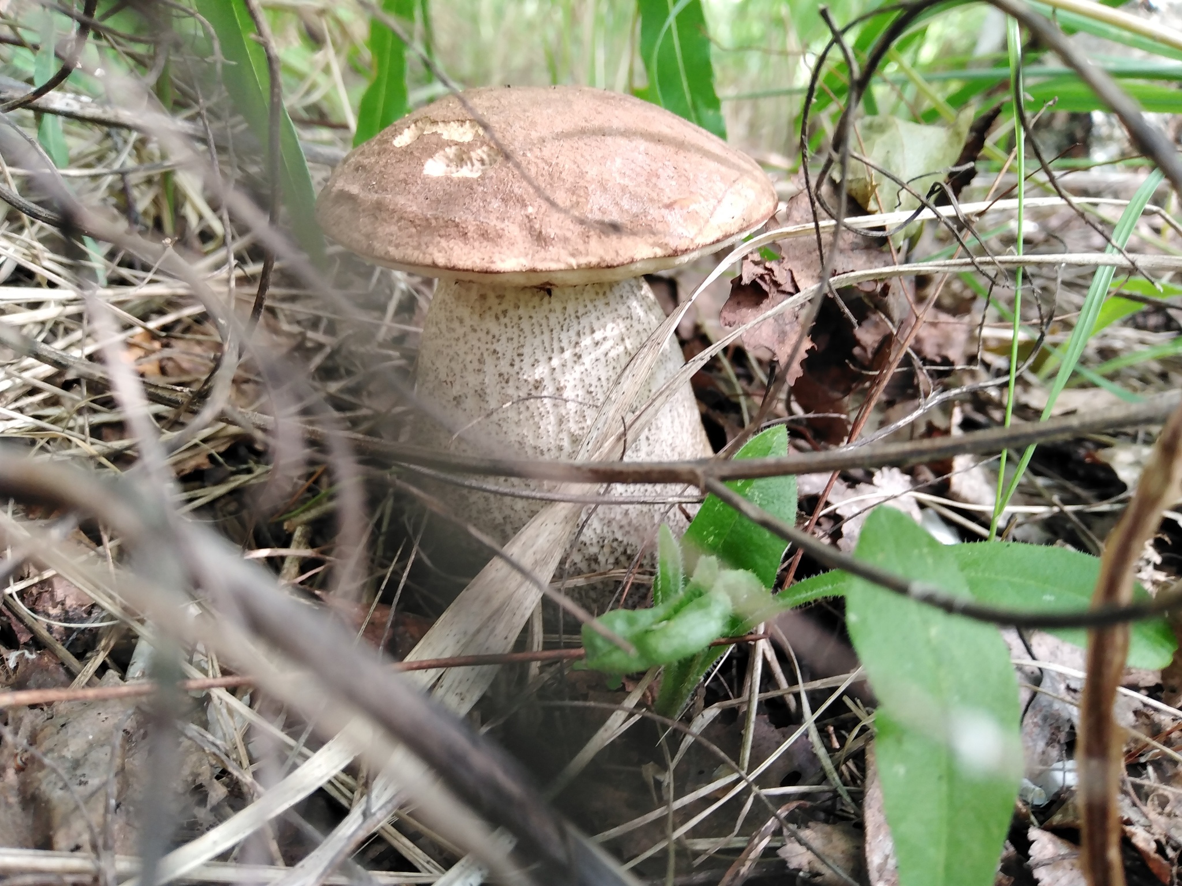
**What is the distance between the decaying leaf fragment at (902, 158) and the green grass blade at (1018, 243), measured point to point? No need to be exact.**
roughly 5 centimetres

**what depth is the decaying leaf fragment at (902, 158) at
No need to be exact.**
roughly 23 centimetres

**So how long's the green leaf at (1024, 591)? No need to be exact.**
roughly 6 centimetres

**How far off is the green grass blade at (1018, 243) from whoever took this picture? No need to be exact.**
roughly 20 centimetres

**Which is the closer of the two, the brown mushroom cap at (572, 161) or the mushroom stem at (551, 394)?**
the brown mushroom cap

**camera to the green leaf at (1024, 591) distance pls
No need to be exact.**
roughly 14 centimetres

